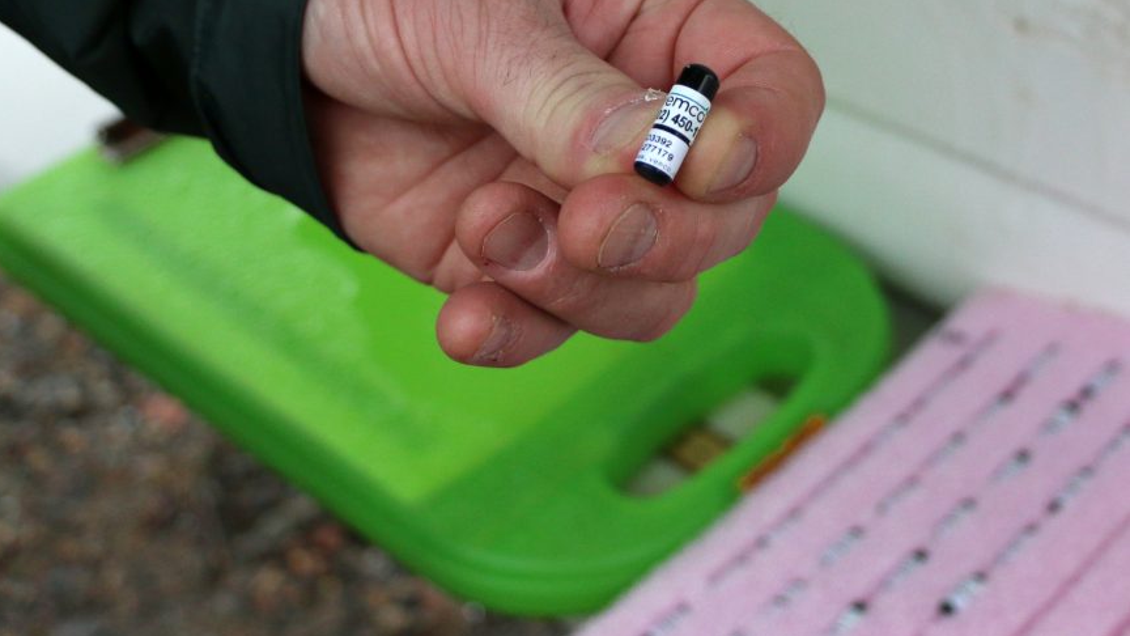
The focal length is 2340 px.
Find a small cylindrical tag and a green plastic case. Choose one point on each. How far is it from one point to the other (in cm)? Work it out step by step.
Small cylindrical tag: at (676, 124), depth ≈ 48.0 cm
Green plastic case: at (423, 408), depth ≈ 76.5 cm
Offset across the image ≈ 9.5 cm
Depth offset = 76.5 - 48.0 = 28.5 cm
Straight-line distance = sqrt(offset across the image^2 + depth offset^2) = sqrt(9.5^2 + 28.5^2) = 30.0 cm
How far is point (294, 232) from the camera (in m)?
0.845
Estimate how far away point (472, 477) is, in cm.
73.7
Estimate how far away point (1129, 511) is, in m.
0.667
